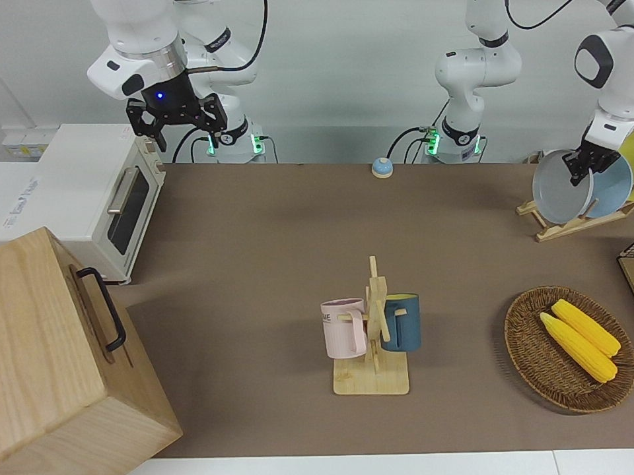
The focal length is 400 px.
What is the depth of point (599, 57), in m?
0.766
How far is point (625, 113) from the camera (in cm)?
77.5
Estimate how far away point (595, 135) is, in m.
0.795
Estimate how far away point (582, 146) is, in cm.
89.0
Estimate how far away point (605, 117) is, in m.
0.800
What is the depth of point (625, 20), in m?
0.833
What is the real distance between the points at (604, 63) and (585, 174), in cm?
27.9
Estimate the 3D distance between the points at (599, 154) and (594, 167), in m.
0.071
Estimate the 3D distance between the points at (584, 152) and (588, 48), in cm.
21.6
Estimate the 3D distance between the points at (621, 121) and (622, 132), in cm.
2.3
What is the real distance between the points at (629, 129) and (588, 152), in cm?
10.7
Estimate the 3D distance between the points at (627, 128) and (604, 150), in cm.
7.4
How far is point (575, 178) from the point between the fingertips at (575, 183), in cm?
3.3
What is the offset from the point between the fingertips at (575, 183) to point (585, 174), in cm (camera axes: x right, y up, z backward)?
0.5, 1.8, 3.3
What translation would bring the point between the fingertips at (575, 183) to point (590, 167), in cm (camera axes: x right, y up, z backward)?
0.4, 3.0, 5.4
